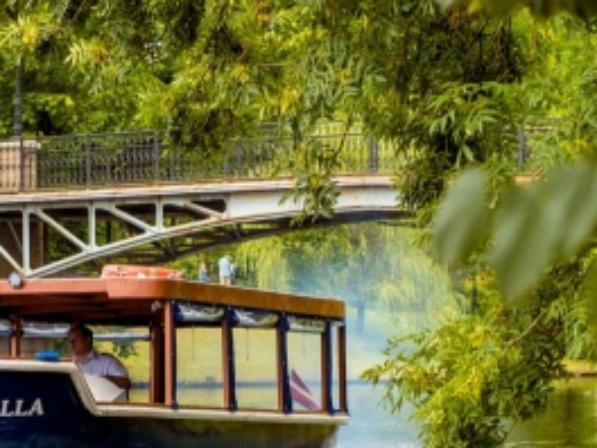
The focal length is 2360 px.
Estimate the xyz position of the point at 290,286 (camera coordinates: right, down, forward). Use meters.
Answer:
(-0.20, 1.54, 58.72)

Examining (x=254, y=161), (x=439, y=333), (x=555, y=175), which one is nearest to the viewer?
(x=555, y=175)

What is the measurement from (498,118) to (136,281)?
1035 centimetres

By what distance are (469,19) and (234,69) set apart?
1.99 m

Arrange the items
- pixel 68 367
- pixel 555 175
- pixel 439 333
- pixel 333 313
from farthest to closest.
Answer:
pixel 333 313, pixel 68 367, pixel 439 333, pixel 555 175

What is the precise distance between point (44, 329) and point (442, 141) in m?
12.6

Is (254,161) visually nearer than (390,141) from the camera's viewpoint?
No

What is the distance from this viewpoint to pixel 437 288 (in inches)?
2200

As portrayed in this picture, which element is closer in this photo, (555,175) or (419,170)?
(555,175)

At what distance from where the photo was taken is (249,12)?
1431cm

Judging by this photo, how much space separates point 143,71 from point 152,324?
6098 mm

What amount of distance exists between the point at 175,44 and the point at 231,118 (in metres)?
0.61

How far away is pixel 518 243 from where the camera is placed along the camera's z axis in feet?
9.08

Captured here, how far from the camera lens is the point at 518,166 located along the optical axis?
43.6ft

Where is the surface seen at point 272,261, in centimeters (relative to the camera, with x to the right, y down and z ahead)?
(-61, 88, 5560)

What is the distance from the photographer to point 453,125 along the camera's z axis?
502 inches

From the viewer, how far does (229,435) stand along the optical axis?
77.4ft

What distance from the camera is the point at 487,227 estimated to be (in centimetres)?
307

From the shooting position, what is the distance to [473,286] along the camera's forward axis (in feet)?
46.1

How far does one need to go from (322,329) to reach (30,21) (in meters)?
11.8

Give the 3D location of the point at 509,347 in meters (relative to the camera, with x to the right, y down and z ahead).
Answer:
(1.08, 0.63, 12.05)

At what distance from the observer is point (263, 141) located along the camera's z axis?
47950 millimetres

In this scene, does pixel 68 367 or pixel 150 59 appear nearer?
pixel 150 59
